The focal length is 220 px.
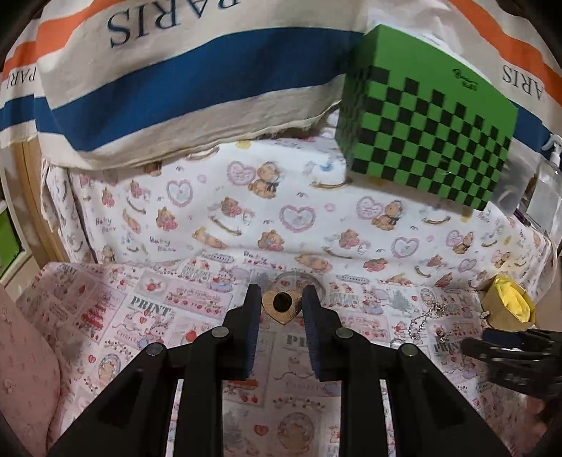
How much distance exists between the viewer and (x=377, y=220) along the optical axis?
0.705 ft

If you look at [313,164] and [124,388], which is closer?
[124,388]

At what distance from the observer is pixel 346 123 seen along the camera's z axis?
0.20 metres

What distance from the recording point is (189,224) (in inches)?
9.71

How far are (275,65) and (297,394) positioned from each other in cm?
27.9

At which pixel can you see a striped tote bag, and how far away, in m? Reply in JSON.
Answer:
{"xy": [174, 86], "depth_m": 0.144}

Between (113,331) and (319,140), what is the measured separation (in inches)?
12.53

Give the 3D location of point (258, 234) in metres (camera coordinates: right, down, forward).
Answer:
(-0.026, 0.007, 0.244)

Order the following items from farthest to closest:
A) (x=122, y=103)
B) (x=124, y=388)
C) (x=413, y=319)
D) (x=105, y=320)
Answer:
(x=413, y=319) → (x=105, y=320) → (x=122, y=103) → (x=124, y=388)

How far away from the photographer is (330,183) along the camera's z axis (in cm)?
20.2

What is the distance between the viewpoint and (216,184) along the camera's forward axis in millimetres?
214

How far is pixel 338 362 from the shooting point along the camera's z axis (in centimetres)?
6.3

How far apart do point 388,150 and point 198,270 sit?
24.0 cm

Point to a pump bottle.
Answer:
(553,154)

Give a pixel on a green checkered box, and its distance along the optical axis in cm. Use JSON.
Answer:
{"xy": [422, 122], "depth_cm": 13.5}

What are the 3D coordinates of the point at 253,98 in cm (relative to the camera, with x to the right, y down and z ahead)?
(-2.5, -11.9, 17.2)

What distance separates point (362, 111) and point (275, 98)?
84 millimetres

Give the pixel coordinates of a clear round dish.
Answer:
(298, 278)

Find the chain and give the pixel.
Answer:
[422, 317]

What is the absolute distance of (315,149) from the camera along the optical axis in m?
0.21

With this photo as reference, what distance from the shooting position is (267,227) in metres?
0.24

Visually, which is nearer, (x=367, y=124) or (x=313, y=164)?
(x=367, y=124)
